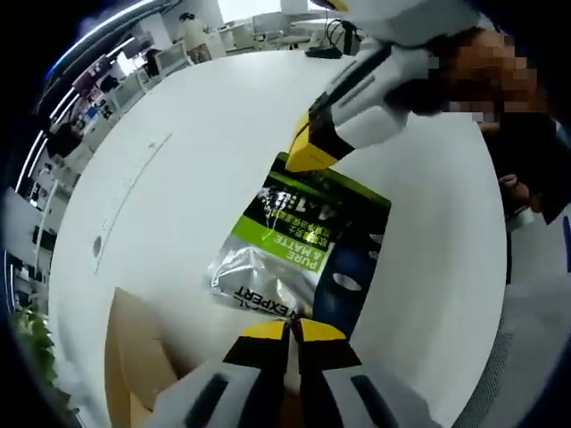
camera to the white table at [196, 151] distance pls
8.6 in
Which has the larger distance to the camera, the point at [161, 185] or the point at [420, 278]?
the point at [161, 185]
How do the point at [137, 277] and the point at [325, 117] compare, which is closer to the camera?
the point at [325, 117]
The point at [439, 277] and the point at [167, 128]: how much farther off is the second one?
5.0 in
